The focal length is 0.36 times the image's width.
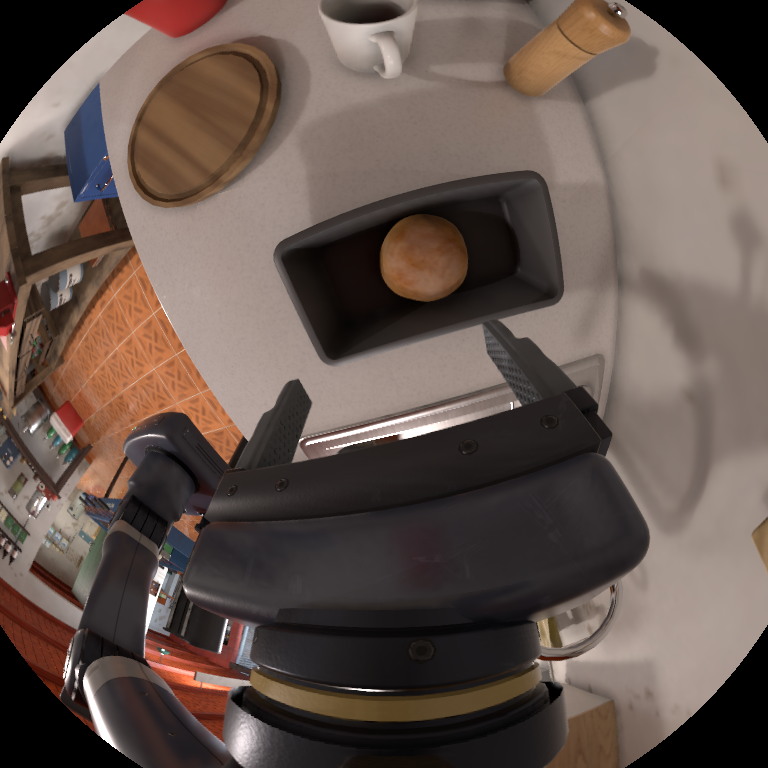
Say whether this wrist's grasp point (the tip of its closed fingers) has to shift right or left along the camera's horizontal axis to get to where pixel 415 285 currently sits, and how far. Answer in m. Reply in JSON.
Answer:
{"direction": "right", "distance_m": 0.024}

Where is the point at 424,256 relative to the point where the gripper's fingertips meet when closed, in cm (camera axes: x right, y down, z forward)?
(3.1, -9.9, 6.0)

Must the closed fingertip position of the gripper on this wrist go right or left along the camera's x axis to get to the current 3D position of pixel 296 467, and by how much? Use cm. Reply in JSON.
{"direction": "left", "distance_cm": 2.9}

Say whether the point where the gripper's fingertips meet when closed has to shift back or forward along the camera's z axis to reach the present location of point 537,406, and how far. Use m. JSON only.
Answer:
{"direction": "back", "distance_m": 0.094}

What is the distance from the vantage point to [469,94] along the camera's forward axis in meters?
0.16

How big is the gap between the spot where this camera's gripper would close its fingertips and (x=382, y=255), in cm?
14.1

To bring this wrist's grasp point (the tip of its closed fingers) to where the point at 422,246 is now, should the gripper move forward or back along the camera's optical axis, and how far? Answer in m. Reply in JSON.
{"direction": "forward", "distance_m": 0.057}

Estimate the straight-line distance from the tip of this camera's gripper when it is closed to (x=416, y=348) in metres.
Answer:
0.18

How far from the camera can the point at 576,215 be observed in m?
0.22

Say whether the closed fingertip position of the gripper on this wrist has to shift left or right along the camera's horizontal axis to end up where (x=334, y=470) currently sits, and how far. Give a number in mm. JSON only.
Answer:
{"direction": "left", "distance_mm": 17}

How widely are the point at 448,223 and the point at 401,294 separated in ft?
0.28

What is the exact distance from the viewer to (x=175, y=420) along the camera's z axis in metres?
0.45

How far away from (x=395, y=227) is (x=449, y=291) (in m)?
0.08

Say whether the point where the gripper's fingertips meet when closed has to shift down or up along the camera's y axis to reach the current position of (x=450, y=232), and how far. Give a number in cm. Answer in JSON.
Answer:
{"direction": "up", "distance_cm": 12.5}

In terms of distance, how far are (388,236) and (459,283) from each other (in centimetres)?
8.0

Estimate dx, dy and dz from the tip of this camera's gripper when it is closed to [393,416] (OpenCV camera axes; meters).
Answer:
(0.009, 0.056, 0.225)

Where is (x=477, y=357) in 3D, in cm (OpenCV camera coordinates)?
(11.9, -3.4, 33.2)

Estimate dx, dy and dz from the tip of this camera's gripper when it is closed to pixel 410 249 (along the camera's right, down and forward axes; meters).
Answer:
(0.019, -0.105, 0.059)

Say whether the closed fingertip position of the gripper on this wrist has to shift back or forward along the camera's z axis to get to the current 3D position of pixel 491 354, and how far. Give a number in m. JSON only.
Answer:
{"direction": "back", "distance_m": 0.019}

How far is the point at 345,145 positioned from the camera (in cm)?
20.1
